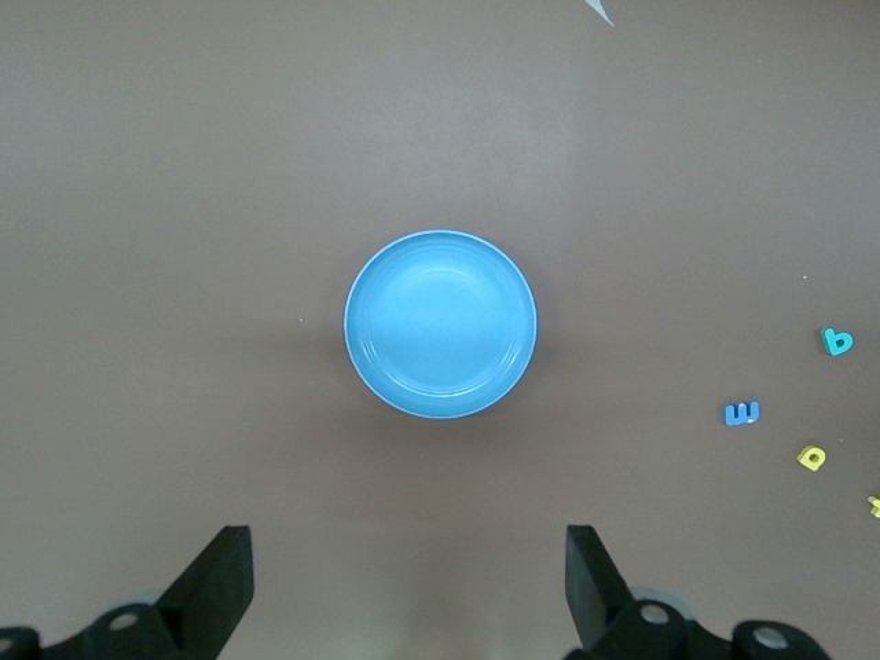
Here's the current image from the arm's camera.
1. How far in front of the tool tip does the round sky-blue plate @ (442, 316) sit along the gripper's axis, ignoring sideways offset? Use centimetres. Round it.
41 centimetres
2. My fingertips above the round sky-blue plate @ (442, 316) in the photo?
no
